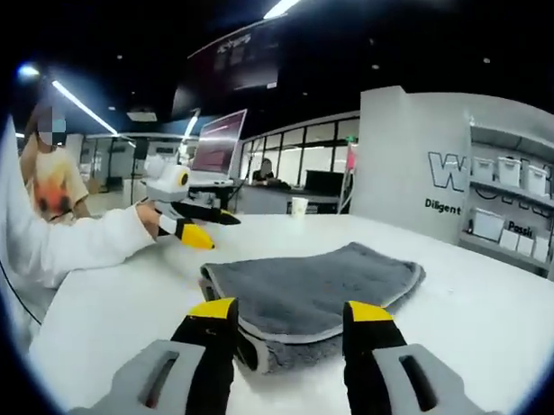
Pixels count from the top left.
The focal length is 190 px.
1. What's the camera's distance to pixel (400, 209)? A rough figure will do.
Approx. 2.2 m
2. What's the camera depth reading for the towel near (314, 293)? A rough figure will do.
Approx. 0.2 m
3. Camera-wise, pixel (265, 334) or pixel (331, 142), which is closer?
Pixel (265, 334)
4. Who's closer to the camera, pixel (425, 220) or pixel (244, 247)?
Pixel (244, 247)
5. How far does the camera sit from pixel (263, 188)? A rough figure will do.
Approx. 2.8 m
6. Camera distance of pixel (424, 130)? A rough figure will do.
Approx. 1.9 m
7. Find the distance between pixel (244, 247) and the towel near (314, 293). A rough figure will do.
Approx. 0.2 m
